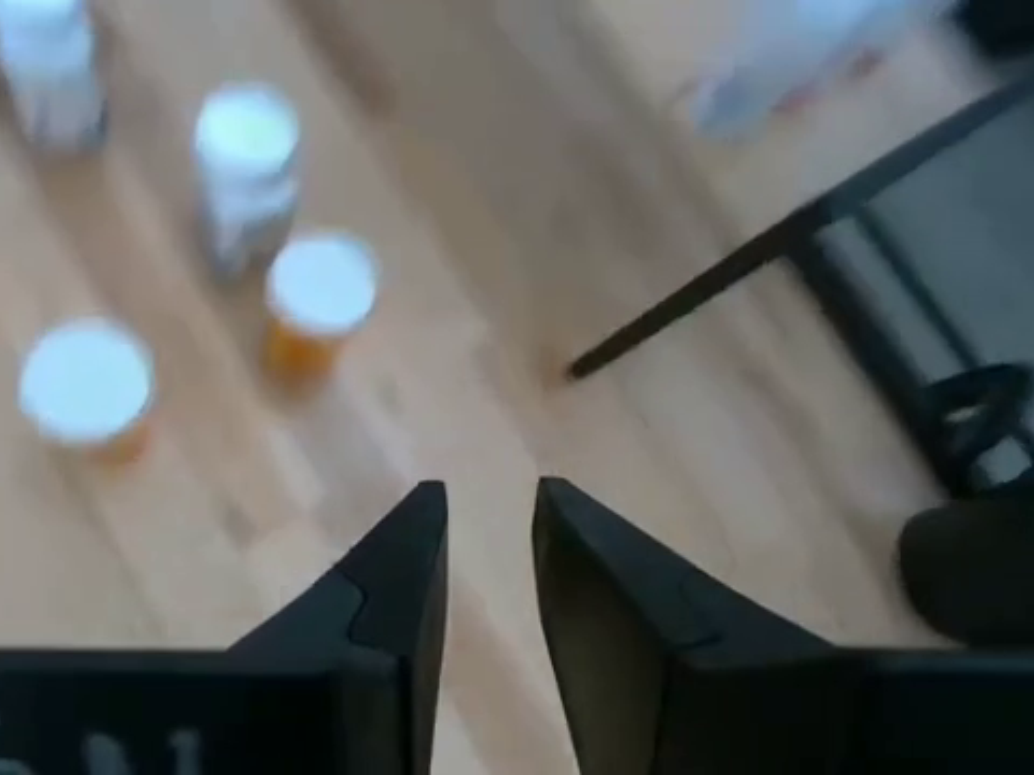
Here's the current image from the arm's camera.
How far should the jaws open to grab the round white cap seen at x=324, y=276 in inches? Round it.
2 inches

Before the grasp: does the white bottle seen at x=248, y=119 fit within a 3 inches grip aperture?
Yep

